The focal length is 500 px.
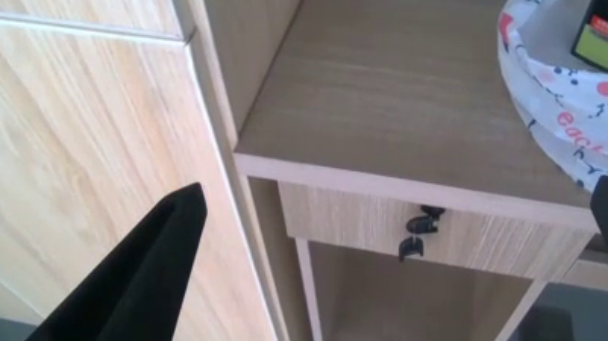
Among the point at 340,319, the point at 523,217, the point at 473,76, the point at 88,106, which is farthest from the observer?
the point at 340,319

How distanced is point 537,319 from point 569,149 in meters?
0.801

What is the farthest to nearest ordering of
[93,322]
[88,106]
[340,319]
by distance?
[340,319], [88,106], [93,322]

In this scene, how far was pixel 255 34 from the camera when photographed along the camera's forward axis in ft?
1.517

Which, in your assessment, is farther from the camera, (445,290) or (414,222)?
(445,290)

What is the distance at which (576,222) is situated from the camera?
1.281 feet

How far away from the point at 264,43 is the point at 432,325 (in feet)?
2.141

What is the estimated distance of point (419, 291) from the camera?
3.131 feet

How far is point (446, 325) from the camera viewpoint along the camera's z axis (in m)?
0.908

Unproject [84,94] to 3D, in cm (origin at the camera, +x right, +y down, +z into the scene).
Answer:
(-17.5, -6.0, 43.2)

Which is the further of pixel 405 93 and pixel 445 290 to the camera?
pixel 445 290

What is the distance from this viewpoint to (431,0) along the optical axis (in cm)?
57.2

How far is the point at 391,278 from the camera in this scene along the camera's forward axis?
0.978 meters

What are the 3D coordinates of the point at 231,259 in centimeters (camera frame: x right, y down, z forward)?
(-8.2, 10.6, 59.1)

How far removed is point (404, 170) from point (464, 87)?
4.84 inches

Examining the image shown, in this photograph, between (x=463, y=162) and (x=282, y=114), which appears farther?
(x=282, y=114)

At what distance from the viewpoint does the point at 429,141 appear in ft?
1.432

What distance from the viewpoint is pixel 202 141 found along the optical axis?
438 millimetres

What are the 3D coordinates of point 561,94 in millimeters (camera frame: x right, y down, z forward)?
(178, -52, 336)

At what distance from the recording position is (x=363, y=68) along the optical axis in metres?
0.504

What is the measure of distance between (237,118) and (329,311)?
1.599 ft

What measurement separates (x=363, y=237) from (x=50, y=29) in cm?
32.1

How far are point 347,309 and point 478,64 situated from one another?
58.5cm
